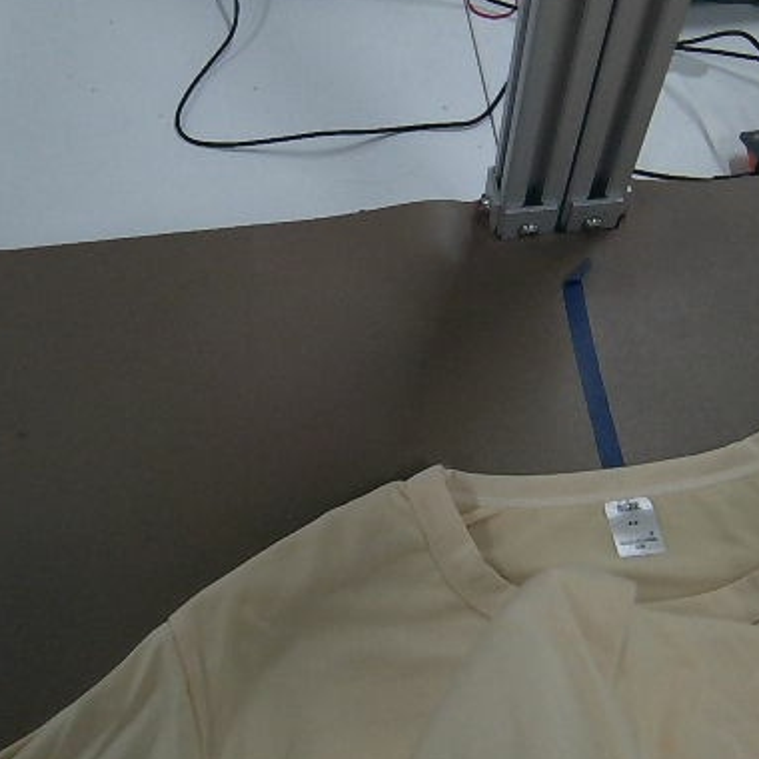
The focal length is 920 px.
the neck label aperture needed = 2 centimetres.
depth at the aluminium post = 38 centimetres.
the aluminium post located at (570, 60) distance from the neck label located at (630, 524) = 20 centimetres.
